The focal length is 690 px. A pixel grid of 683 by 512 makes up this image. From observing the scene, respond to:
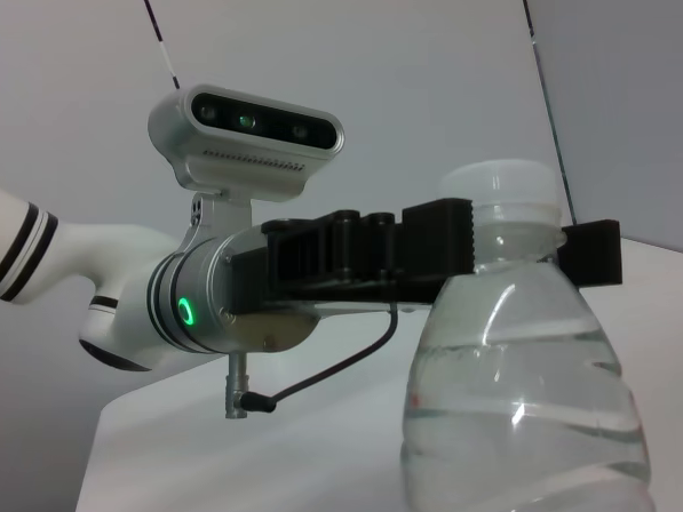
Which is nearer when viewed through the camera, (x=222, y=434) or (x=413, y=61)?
(x=222, y=434)

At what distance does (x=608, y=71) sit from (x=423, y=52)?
204mm

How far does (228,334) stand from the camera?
0.272 meters

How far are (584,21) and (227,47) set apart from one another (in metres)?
0.373

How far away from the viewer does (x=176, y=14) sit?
28.90 inches

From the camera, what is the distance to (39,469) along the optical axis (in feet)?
2.634

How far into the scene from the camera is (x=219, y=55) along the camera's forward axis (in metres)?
0.752

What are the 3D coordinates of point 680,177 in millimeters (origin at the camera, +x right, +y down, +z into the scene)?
(317, -73, 655)

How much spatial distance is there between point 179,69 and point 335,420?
0.415 m

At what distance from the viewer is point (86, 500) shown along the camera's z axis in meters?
0.574

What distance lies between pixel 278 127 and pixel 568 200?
2.055ft

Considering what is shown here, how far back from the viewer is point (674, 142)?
0.644 metres

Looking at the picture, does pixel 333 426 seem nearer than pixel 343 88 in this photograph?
Yes

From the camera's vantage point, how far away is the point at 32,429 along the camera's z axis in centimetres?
79.2

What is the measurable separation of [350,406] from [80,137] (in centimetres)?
40.9

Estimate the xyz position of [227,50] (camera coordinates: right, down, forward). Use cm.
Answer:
(-12.4, -22.2, 75.3)

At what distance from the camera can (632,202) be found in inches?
29.16

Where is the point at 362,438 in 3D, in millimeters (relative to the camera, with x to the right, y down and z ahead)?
(16, 141, 534)

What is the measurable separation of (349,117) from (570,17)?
0.255 metres

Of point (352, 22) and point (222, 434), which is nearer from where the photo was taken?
point (222, 434)

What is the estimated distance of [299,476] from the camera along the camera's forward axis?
51.0cm
